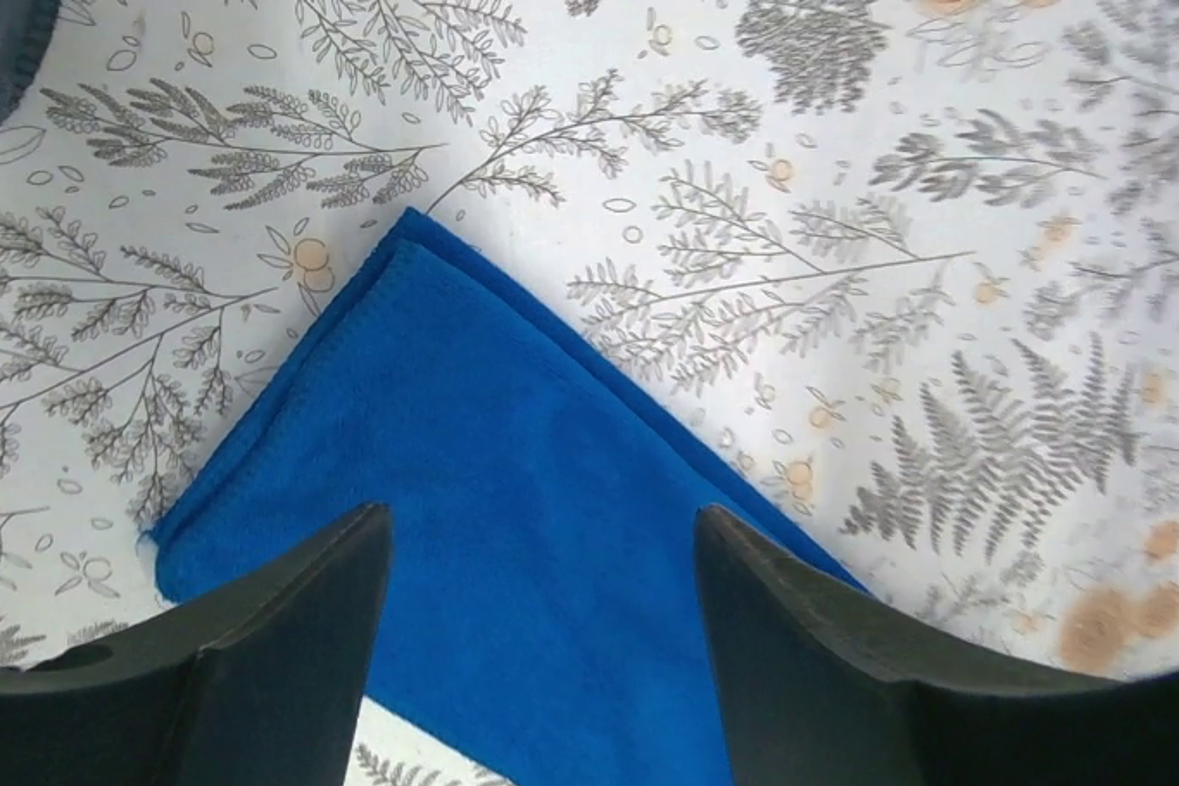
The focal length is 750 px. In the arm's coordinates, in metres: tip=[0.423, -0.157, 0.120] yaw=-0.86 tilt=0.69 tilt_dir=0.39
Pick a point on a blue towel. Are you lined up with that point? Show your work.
Blue towel: pixel (441, 406)
Spot straight below the gripper: (463, 407)
Error right in the image ~ -0.008 m
Error up in the image ~ 0.000 m
Image right, in the arm's axes = (cos(yaw), sin(yaw)) = (cos(-0.86), sin(-0.86)) = (0.652, -0.758)
Image up, in the arm's axes = (-sin(yaw), cos(yaw)) = (0.758, 0.652)
Move = error right * image right + error up * image up = -0.008 * (0.652, -0.758) + 0.000 * (0.758, 0.652) = (-0.005, 0.006) m
Target = tip + move = (0.423, -0.157) + (-0.005, 0.006) = (0.418, -0.151) m
Length of the move = sqrt((-0.005)**2 + 0.006**2) = 0.008 m
Lined up (within 0.02 m)? 0.008 < 0.02, so yes
